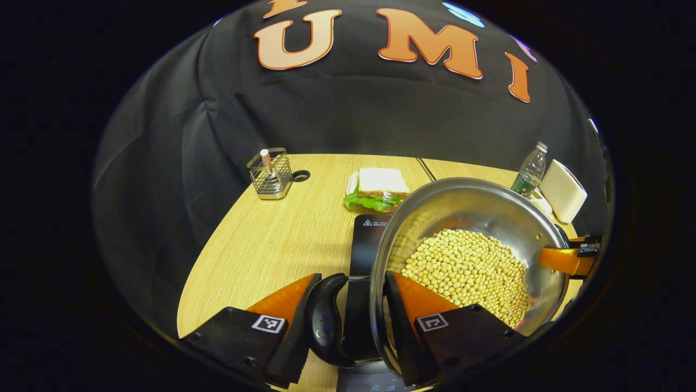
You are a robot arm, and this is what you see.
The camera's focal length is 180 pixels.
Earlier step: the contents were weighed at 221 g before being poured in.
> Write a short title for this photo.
Robot Gripper at the Cooking Table
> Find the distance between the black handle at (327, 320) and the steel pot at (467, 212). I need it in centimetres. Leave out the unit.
21.9
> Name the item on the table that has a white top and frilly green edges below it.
A sandwich with lettuce
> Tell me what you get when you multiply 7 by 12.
Multiplying 7 by 12 gives 84.
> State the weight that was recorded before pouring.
221 g
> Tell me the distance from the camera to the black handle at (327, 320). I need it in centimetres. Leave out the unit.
7.4
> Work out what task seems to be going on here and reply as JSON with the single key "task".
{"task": "handling a metal pan of beans by its handle"}
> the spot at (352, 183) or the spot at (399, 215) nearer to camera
spot at (399, 215)
